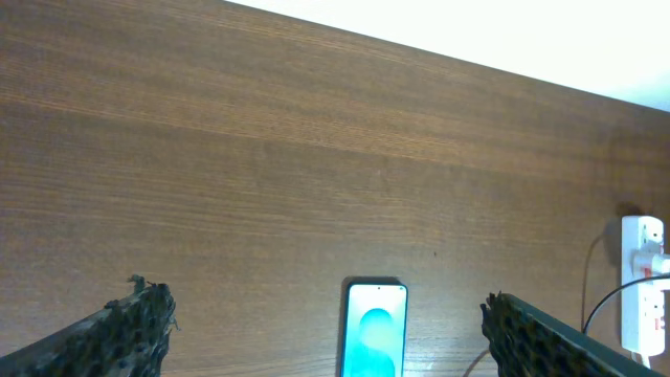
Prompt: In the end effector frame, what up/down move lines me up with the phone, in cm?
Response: 23.1 cm down.

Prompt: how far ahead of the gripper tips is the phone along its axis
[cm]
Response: ~21.9 cm.

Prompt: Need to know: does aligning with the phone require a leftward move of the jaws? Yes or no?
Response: No.

